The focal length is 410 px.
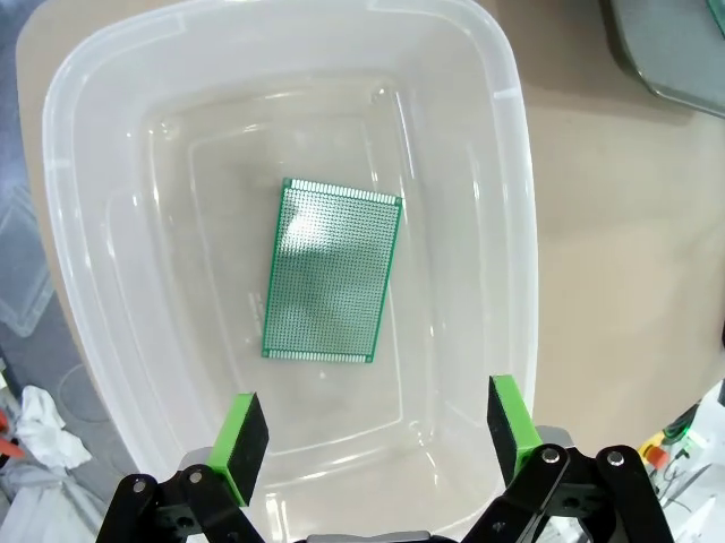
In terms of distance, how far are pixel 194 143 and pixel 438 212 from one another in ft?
0.55

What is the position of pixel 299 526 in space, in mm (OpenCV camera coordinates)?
(-56, 224, 320)

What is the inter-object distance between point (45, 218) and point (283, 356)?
7.63 inches

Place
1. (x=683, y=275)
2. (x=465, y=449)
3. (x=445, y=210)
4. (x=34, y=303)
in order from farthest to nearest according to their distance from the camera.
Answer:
(x=34, y=303) > (x=683, y=275) > (x=465, y=449) > (x=445, y=210)

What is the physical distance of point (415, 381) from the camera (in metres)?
0.31

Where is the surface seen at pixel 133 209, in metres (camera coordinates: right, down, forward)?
(-0.141, -0.042, 0.225)

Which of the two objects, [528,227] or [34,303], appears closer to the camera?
[528,227]

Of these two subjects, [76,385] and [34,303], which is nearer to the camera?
[34,303]

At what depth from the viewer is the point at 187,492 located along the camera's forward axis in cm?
9.3

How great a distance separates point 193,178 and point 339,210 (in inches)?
3.79

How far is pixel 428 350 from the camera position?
12.11 inches

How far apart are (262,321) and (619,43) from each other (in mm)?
403

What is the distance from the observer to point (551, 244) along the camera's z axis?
31.7 centimetres

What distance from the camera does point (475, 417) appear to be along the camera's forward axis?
0.892ft

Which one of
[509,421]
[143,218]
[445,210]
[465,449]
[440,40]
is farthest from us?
[465,449]

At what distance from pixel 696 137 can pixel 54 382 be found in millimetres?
1785

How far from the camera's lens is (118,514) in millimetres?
82

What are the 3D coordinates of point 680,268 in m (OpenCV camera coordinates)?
(0.375, -0.011, 0.381)

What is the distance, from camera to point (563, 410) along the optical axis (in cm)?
37.2

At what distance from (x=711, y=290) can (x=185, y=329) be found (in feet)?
2.03

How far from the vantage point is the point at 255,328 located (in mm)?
269

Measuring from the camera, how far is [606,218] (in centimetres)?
32.9
